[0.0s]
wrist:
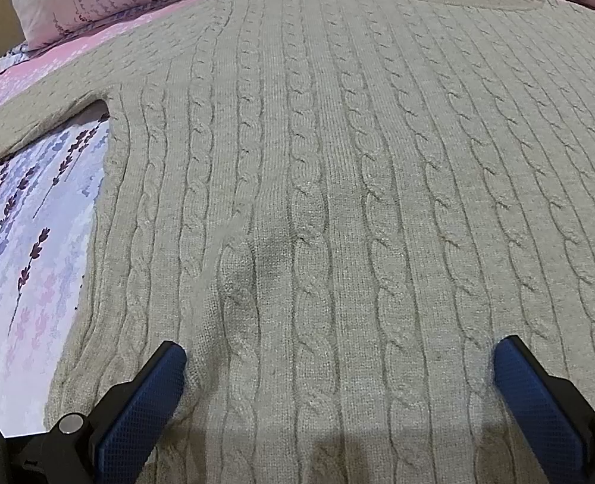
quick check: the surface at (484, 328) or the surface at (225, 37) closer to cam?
surface at (484, 328)
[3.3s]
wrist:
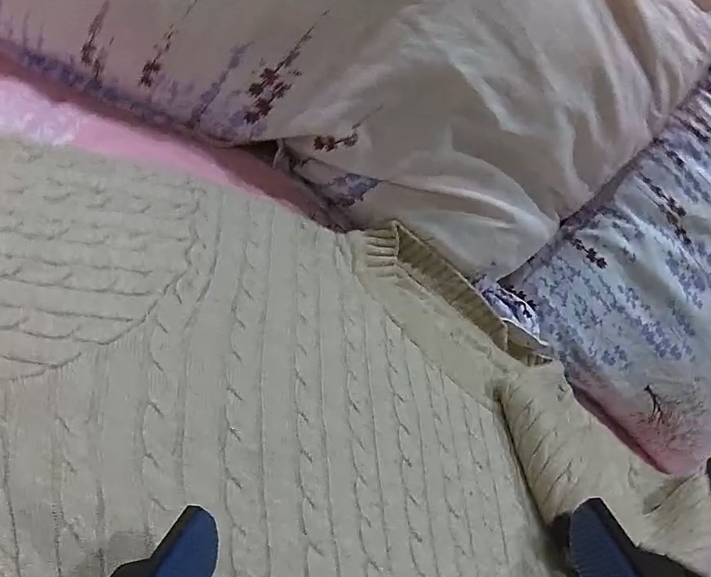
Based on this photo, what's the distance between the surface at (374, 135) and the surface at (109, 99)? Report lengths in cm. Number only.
15.2
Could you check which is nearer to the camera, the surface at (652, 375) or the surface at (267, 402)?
surface at (267, 402)
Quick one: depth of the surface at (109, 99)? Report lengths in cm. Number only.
24.6
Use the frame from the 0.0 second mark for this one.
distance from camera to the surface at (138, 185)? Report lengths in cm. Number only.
15.4
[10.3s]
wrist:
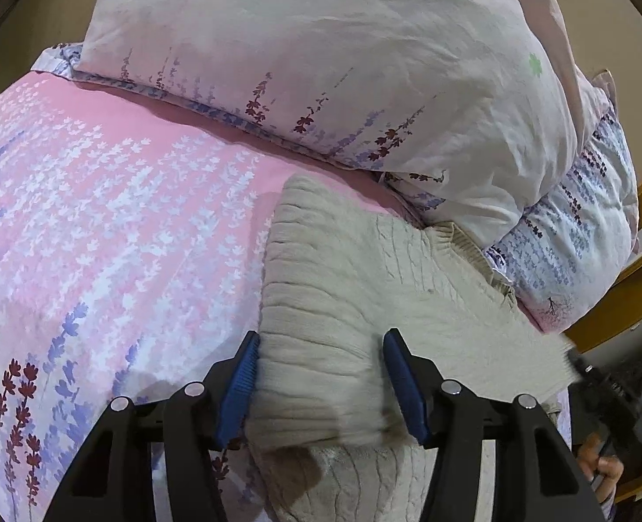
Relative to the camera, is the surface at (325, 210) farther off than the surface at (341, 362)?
yes
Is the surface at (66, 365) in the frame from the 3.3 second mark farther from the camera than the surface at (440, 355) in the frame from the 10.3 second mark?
no
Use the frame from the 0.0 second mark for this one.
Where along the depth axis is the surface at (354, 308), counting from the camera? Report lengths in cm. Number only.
11.4
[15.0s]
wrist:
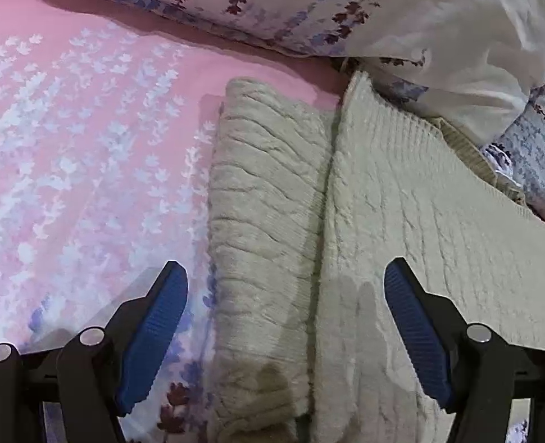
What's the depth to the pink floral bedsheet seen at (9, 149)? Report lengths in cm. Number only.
10.2
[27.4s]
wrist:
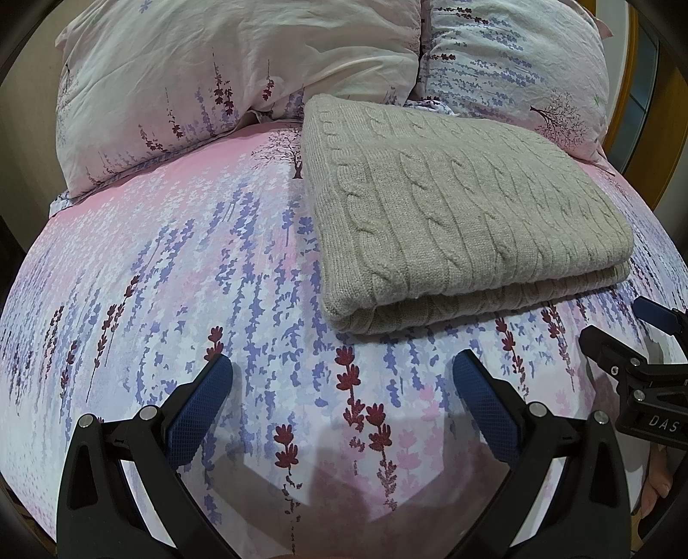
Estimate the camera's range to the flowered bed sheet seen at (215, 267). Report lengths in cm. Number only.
14.0
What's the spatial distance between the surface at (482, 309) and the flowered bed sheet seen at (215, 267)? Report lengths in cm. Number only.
14.2
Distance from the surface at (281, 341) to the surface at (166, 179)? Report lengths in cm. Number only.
22.0
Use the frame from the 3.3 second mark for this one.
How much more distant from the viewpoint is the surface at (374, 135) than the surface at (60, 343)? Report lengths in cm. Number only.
11.7
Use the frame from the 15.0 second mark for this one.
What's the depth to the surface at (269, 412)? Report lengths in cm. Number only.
10.1
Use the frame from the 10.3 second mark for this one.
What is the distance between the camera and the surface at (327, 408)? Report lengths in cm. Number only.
9.3
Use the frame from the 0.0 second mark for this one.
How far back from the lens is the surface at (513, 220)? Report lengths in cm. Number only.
12.1
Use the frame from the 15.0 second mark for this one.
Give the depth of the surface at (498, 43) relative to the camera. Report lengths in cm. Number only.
16.6
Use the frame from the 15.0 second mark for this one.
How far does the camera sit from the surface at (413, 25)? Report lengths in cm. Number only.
16.0
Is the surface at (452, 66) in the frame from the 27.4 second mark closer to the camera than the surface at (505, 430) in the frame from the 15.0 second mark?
no
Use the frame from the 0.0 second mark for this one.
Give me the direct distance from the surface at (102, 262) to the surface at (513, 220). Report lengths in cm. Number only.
16.3
